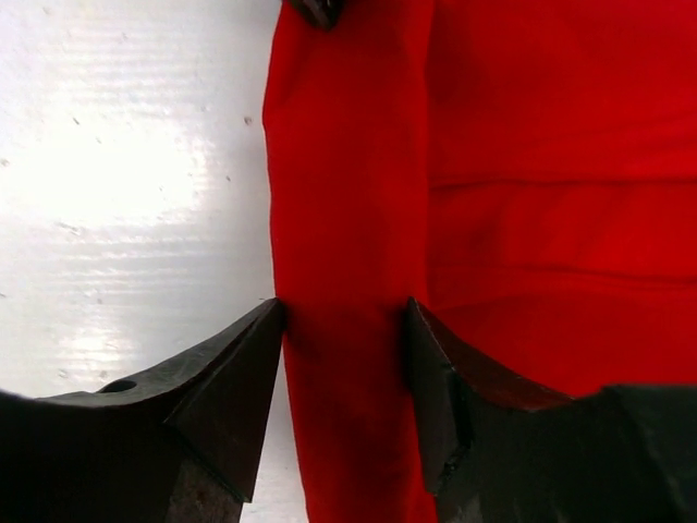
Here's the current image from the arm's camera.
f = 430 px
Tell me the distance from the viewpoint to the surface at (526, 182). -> Around 163 mm.
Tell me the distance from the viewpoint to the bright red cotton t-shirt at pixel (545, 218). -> Around 165 mm.
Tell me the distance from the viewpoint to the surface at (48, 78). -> Around 150 mm.
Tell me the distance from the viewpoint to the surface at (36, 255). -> Around 155 mm.
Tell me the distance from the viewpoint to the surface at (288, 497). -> Around 173 mm.
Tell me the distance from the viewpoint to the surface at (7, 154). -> Around 151 mm.
